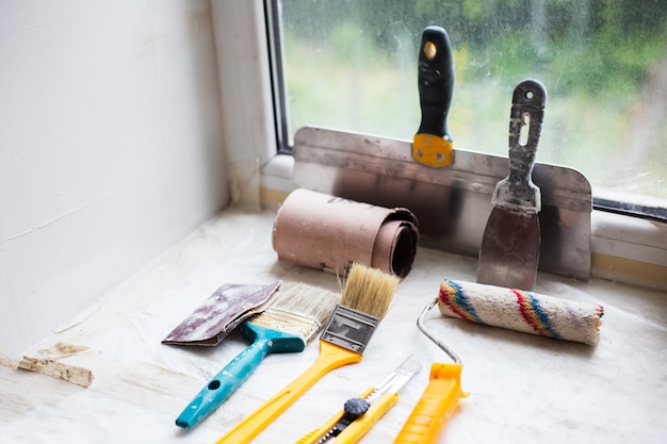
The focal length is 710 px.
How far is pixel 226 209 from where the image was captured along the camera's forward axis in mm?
1276

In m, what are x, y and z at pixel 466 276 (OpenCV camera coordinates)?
(0.20, 0.08, 1.07)

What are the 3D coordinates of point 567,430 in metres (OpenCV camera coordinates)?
(0.26, 0.23, 0.79)

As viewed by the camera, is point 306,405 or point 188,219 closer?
point 306,405

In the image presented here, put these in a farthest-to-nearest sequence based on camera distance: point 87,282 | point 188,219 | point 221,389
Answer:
point 188,219
point 87,282
point 221,389

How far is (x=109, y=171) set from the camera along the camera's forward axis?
39.3 inches

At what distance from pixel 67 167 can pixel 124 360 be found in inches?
10.3

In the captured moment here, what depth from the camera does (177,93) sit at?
1.10 meters

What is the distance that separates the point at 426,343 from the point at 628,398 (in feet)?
0.81

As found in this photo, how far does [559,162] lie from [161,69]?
605 millimetres

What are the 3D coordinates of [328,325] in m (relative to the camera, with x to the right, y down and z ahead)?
(-0.01, 0.14, 0.93)

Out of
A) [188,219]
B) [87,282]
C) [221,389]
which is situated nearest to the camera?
[221,389]

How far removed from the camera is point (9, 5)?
805mm

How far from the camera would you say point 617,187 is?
103 cm

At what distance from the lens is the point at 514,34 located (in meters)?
0.99

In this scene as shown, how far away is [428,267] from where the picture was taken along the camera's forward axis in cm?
109

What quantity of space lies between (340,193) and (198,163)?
24 cm

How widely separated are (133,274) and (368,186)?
1.27 feet

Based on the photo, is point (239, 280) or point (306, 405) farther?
point (239, 280)

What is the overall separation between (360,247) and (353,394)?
0.25m

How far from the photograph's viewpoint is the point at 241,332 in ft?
3.12

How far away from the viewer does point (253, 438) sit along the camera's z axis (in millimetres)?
777

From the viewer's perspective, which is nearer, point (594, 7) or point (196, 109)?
point (594, 7)
